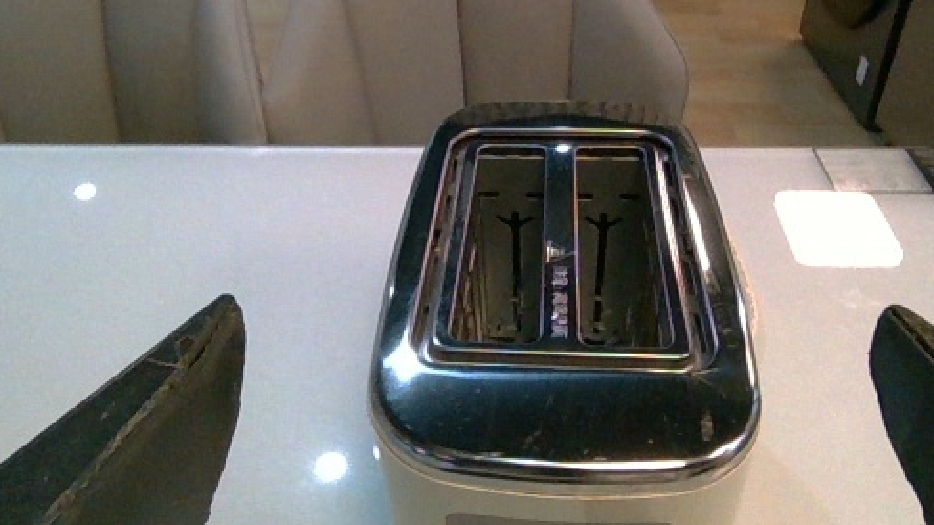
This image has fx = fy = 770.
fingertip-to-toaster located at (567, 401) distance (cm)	19
